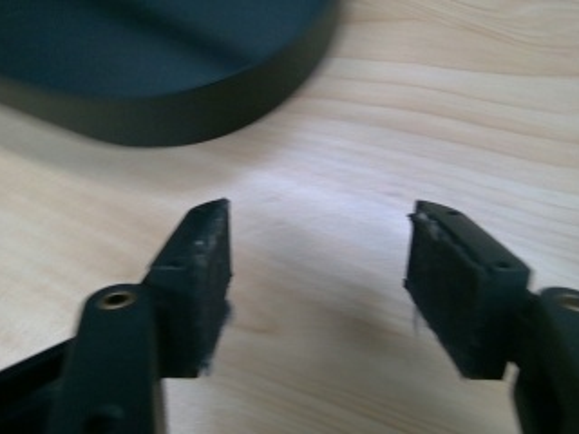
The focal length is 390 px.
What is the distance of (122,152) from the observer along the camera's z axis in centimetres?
14.3

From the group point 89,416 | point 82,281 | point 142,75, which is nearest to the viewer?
point 89,416

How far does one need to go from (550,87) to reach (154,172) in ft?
0.497

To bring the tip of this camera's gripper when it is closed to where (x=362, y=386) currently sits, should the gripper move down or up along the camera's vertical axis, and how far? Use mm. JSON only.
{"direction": "down", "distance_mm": 43}

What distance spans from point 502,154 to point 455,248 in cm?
8.0

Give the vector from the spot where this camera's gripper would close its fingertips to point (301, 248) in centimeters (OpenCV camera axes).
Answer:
(-0.5, 0.4, 1.7)

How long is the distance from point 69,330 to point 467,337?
0.375 feet

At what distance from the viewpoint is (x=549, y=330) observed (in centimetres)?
6.3

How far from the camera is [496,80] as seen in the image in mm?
150

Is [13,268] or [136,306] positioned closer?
[136,306]

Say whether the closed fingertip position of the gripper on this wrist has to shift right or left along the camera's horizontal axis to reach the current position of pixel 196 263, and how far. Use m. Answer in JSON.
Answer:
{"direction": "left", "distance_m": 0.025}

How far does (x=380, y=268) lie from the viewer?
0.127 meters

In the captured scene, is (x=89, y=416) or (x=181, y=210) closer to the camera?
(x=89, y=416)

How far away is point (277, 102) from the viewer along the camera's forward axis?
0.472 ft

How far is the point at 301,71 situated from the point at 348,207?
52 mm

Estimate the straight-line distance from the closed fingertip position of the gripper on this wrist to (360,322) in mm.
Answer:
31

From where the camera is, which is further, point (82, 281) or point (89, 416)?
point (82, 281)

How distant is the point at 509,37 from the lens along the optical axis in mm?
157

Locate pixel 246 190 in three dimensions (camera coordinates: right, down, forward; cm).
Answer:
(-1.5, -0.9, 13.6)

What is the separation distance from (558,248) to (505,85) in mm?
64

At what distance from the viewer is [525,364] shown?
68 mm

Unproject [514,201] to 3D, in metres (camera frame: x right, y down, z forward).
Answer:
(0.077, -0.005, 0.134)

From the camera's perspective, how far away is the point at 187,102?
4.80 inches

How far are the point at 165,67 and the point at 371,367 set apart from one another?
5.07 inches

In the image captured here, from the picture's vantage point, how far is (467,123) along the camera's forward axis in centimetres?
14.4

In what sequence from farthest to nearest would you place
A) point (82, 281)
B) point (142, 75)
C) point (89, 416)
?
1. point (142, 75)
2. point (82, 281)
3. point (89, 416)

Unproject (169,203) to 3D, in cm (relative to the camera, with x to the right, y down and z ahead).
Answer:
(-4.2, -0.5, 13.6)
